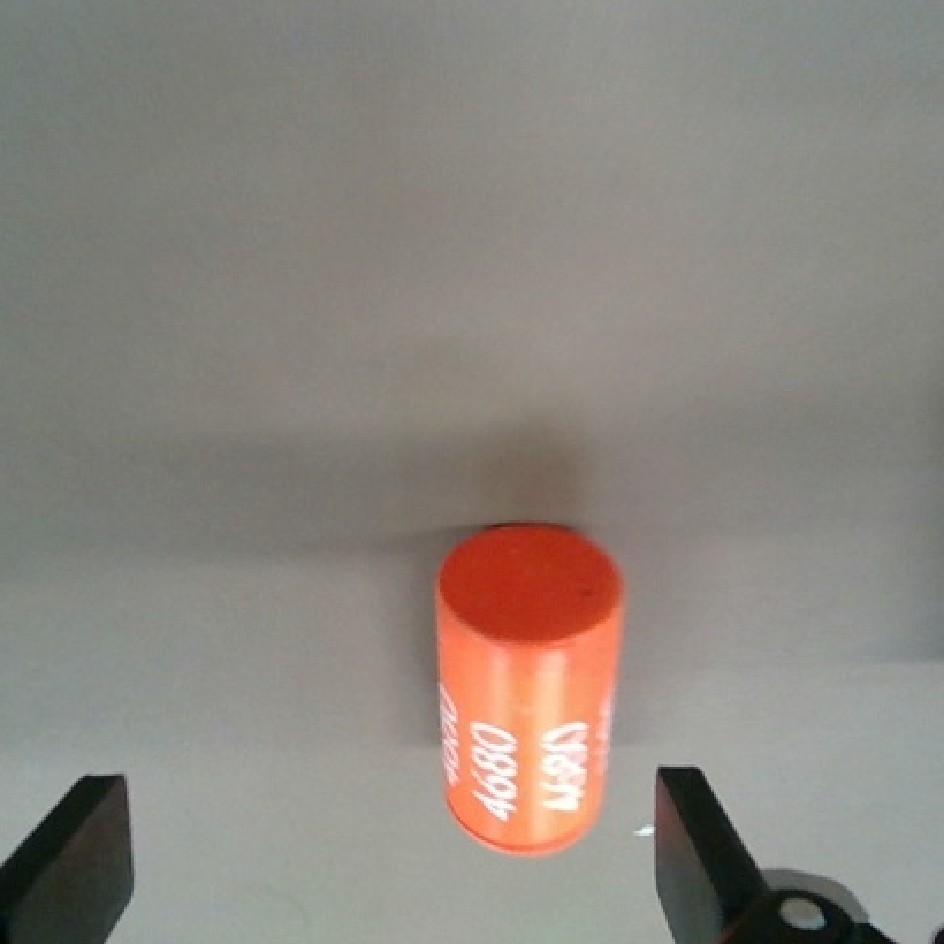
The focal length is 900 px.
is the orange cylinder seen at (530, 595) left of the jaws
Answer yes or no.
No
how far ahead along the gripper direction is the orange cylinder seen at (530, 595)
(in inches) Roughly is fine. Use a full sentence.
The remaining forward travel before the fingers are even with the orange cylinder seen at (530, 595) is 2 inches.
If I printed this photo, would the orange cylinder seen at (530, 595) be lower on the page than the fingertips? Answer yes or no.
No.
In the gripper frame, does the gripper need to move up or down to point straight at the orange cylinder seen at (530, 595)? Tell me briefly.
Go up.
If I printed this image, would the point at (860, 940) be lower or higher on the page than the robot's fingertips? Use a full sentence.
In the image, the point at (860, 940) appears lower than the robot's fingertips.
